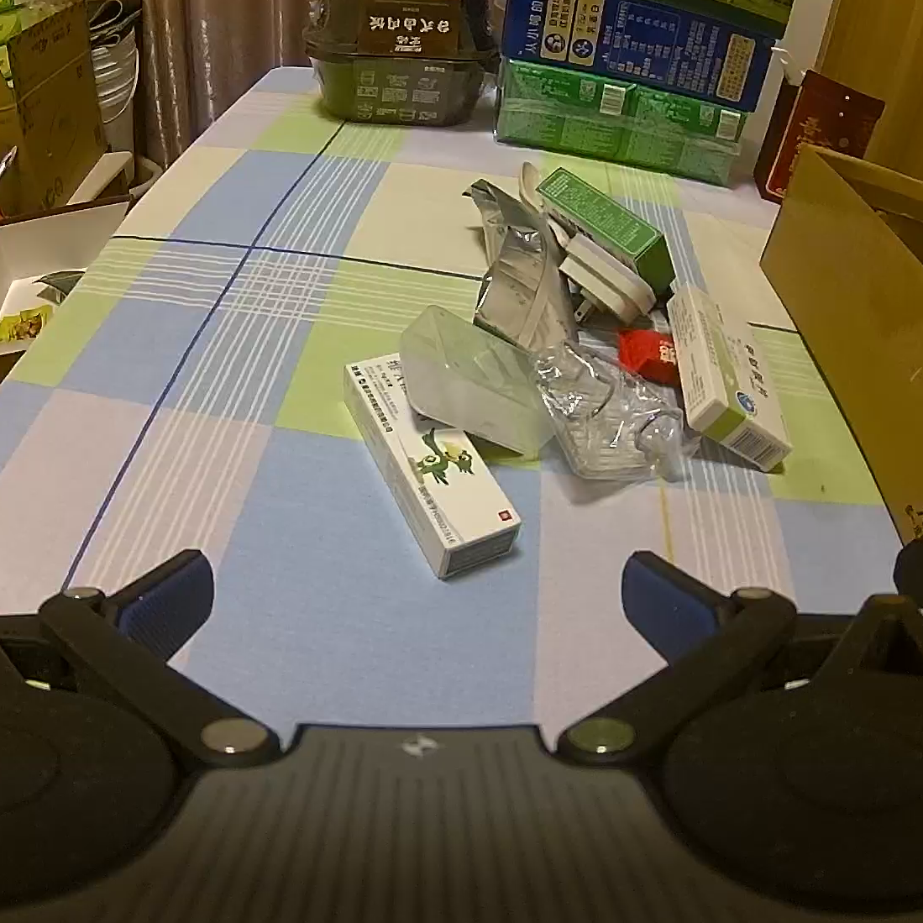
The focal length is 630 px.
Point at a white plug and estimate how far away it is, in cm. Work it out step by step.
Location: (609, 282)
Endpoints: (562, 263), (634, 318)
Size in pixels = √((634 − 562)² + (318 − 263)²) = 91 px
Actual size ≈ 6.0 cm
Depth = focal length × actual size / size in pixels = 630 × 6.0 / 91 = 41.5 cm
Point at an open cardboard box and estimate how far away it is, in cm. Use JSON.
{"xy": [920, 341], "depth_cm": 29.5}
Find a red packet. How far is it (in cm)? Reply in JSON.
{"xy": [647, 355], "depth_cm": 37.8}
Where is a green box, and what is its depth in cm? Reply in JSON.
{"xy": [609, 228], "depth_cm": 41.7}
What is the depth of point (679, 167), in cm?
60.3
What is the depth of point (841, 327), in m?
0.383
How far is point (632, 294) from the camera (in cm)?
37.9
